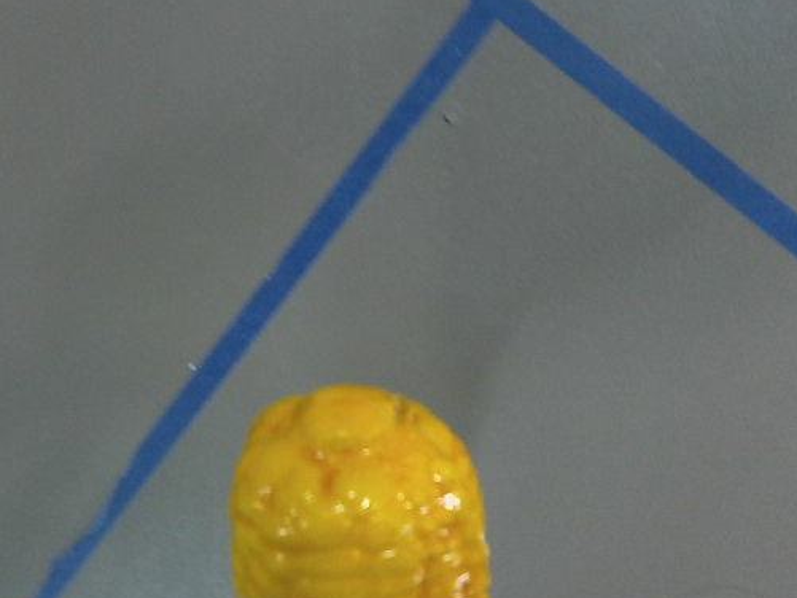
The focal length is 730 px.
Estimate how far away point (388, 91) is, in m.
0.235
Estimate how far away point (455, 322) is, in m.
0.246
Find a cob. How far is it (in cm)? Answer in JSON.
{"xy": [361, 571], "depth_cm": 16.5}
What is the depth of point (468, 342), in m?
0.247
